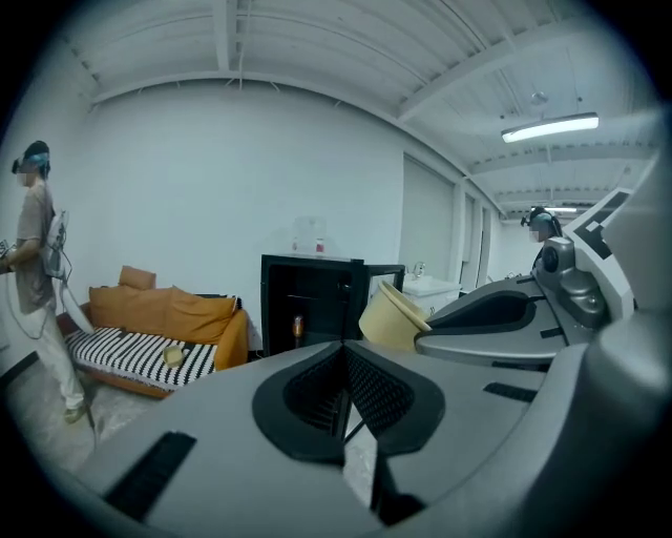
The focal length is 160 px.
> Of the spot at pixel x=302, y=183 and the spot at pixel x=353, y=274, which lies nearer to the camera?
the spot at pixel x=353, y=274
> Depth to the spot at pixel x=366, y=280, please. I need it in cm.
51.8cm
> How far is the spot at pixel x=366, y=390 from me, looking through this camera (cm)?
7.6cm
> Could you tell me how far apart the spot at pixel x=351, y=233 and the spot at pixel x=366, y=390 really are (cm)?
144.1cm
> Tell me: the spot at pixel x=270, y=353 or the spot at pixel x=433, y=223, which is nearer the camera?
the spot at pixel x=270, y=353
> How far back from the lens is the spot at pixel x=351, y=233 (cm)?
145.9cm
